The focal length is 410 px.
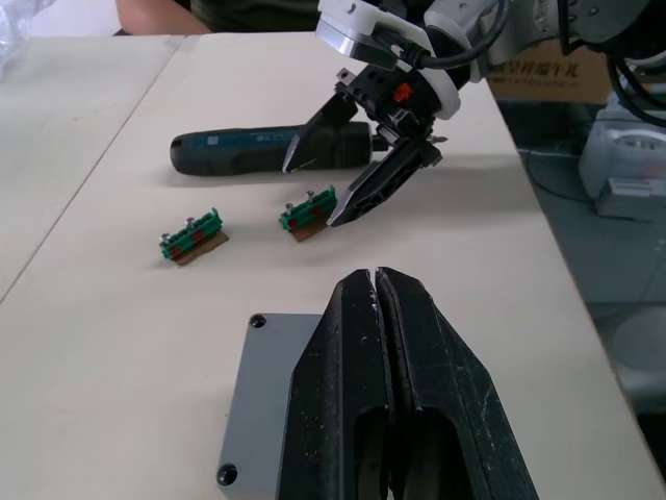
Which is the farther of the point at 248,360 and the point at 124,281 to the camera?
the point at 124,281

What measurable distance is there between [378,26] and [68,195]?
307 millimetres

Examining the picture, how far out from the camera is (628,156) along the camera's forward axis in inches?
46.89

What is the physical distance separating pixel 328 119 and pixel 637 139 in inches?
51.03

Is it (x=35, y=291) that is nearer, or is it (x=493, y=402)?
(x=493, y=402)

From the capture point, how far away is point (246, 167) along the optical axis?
349mm

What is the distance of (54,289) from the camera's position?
29.5 centimetres

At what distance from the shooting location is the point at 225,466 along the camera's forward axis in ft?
0.51

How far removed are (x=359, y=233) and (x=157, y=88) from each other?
0.34 metres

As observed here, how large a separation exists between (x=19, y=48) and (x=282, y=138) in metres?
0.53

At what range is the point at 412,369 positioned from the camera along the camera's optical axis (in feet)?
0.20

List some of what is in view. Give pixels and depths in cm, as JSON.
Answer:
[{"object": "lid", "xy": [256, 401], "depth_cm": 17.0}]

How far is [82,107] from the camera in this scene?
18.33 inches

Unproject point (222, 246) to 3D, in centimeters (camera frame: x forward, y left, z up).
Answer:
(31.3, 8.3, 0.2)

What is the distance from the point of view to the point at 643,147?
1.18 metres

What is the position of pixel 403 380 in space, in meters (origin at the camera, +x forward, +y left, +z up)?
(0.062, -0.011, -0.020)

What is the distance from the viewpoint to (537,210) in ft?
1.06

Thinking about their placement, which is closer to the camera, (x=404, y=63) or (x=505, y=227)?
(x=404, y=63)
